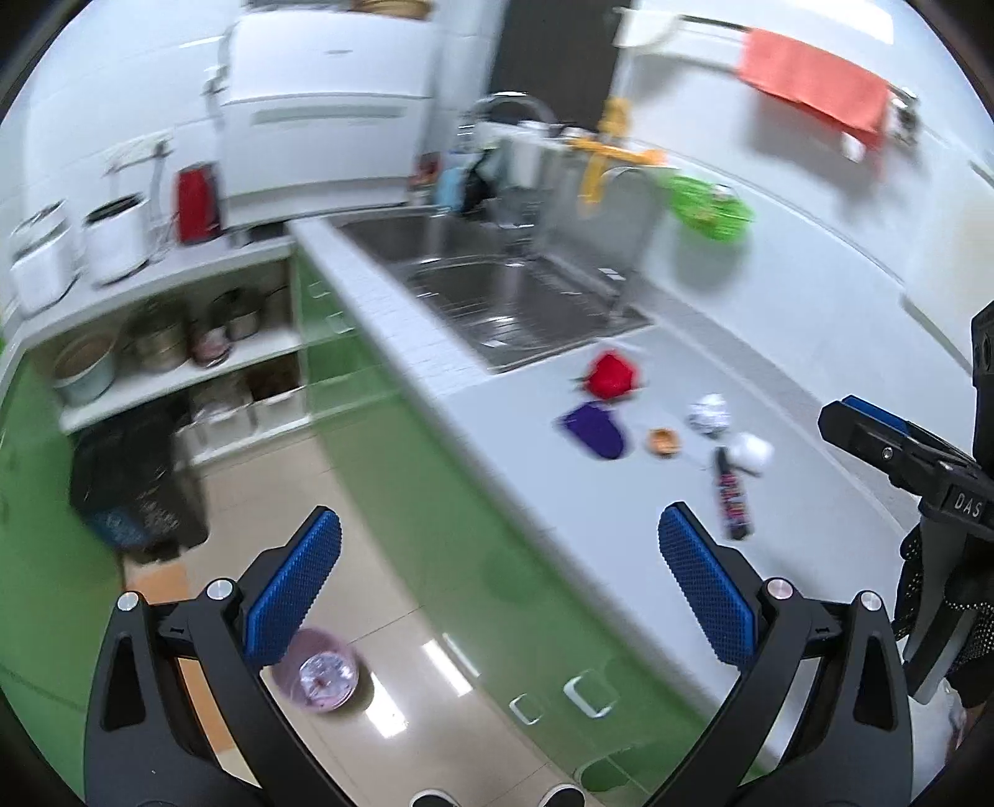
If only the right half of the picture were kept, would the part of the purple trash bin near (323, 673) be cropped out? yes
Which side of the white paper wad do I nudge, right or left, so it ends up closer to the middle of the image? right
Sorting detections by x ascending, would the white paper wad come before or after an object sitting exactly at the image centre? after
